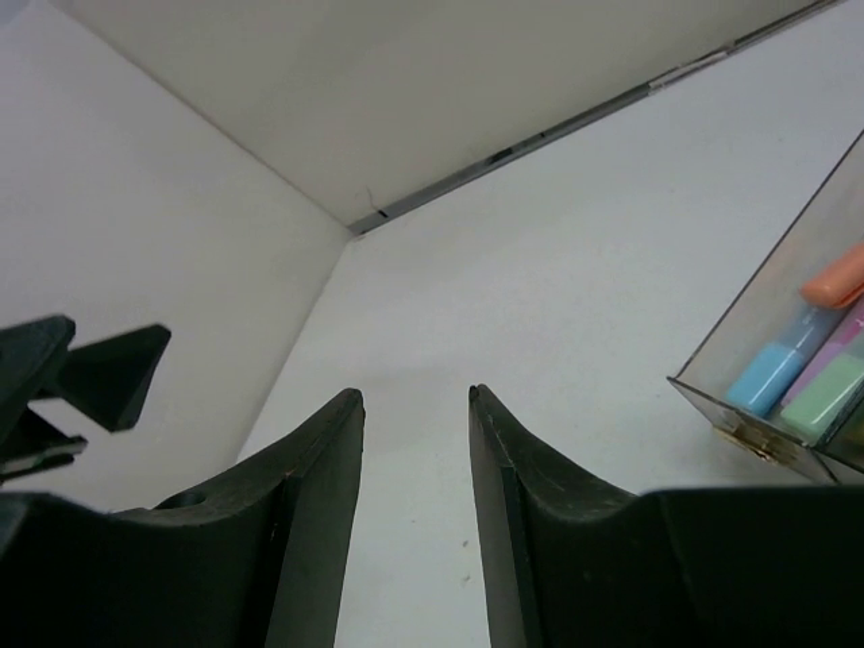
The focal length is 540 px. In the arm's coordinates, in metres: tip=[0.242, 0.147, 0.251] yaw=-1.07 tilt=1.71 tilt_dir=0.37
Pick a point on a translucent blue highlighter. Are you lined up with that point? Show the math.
Translucent blue highlighter: at (775, 367)
Where the gripper would land if it went straight down: (752, 635)
Offset right in the picture ≈ 0.077 m
Offset up in the picture ≈ 0.114 m
Picture right, in the arm's axes = (cos(yaw), sin(yaw)) = (cos(-1.07), sin(-1.07)) = (0.480, -0.877)
Picture up, in the arm's axes = (-sin(yaw), cos(yaw)) = (0.877, 0.480)
Move = offset right × picture right + offset up × picture up = 0.077 × (0.480, -0.877) + 0.114 × (0.877, 0.480) = (0.137, -0.013) m
New position = tip + move = (0.242, 0.147) + (0.137, -0.013) = (0.379, 0.134) m
Length of the move = √(0.137² + (-0.013)²) = 0.138 m
Lined up (within 0.02 m)? 0.138 ≥ 0.02, so no
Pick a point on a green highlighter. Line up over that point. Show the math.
Green highlighter: at (824, 398)
Where the gripper would land if it went straight down: (752, 635)
Offset right in the picture ≈ 0.086 m
Offset up in the picture ≈ 0.070 m
Picture right, in the arm's axes = (cos(yaw), sin(yaw)) = (cos(-1.07), sin(-1.07)) = (0.480, -0.877)
Picture up, in the arm's axes = (-sin(yaw), cos(yaw)) = (0.877, 0.480)
Move = offset right × picture right + offset up × picture up = 0.086 × (0.480, -0.877) + 0.070 × (0.877, 0.480) = (0.103, -0.042) m
New position = tip + move = (0.242, 0.147) + (0.103, -0.042) = (0.345, 0.105) m
Length of the move = √(0.103² + (-0.042)²) = 0.111 m
Lined up before the move (within 0.02 m)? 0.111 ≥ 0.02, so no
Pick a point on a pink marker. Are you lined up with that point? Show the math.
Pink marker: at (834, 343)
Where the gripper would land if it went straight down: (752, 635)
Offset right in the picture ≈ 0.107 m
Offset up in the picture ≈ 0.110 m
Picture right, in the arm's axes = (cos(yaw), sin(yaw)) = (cos(-1.07), sin(-1.07)) = (0.480, -0.877)
Picture up, in the arm's axes = (-sin(yaw), cos(yaw)) = (0.877, 0.480)
Move = offset right × picture right + offset up × picture up = 0.107 × (0.480, -0.877) + 0.110 × (0.877, 0.480) = (0.148, -0.041) m
New position = tip + move = (0.242, 0.147) + (0.148, -0.041) = (0.390, 0.106) m
Length of the move = √(0.148² + (-0.041)²) = 0.154 m
Lined up (within 0.02 m)? 0.154 ≥ 0.02, so no
